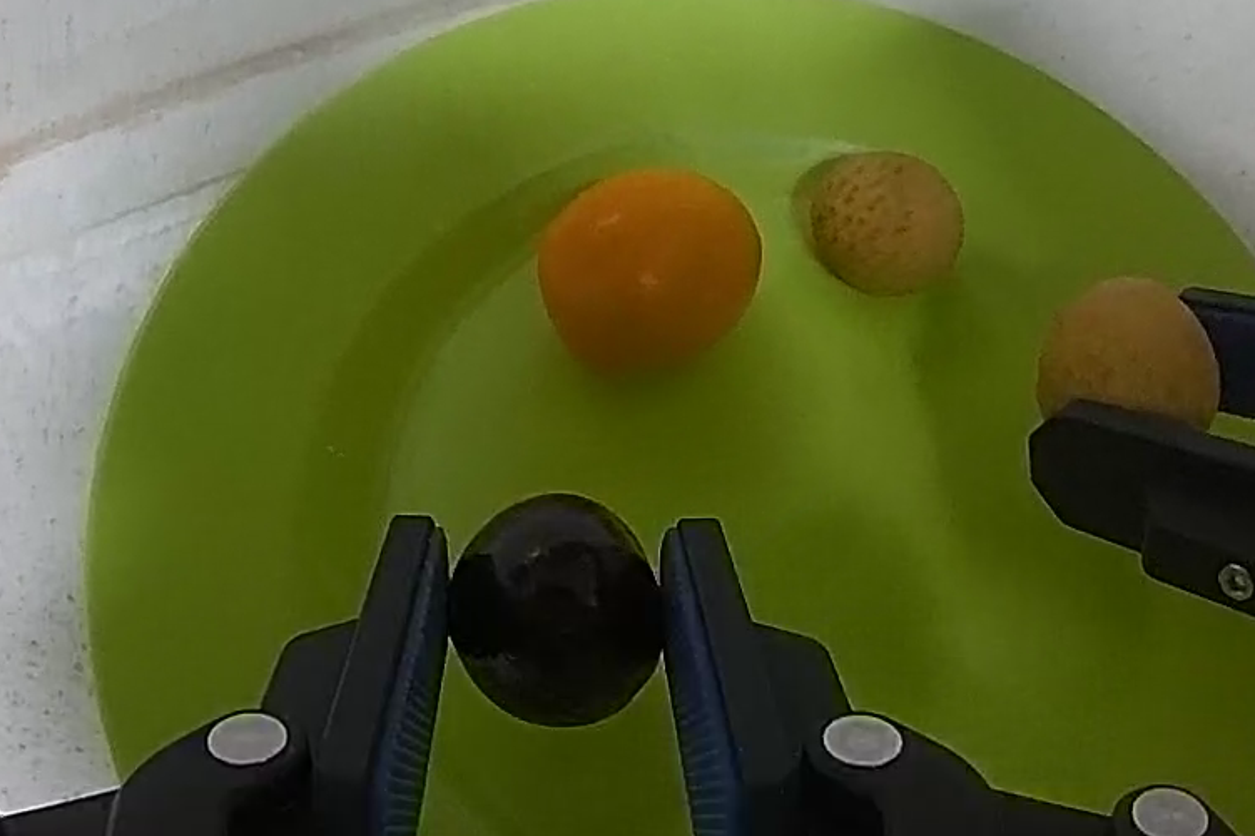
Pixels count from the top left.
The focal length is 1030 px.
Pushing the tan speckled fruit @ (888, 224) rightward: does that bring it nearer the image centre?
No.

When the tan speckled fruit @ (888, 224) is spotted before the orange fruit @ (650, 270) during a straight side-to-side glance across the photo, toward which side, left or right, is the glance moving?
Left.

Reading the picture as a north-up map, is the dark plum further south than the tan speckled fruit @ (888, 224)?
Yes.

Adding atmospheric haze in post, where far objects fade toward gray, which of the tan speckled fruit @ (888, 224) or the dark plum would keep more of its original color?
The dark plum.

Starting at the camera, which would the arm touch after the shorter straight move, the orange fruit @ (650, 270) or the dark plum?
The dark plum.

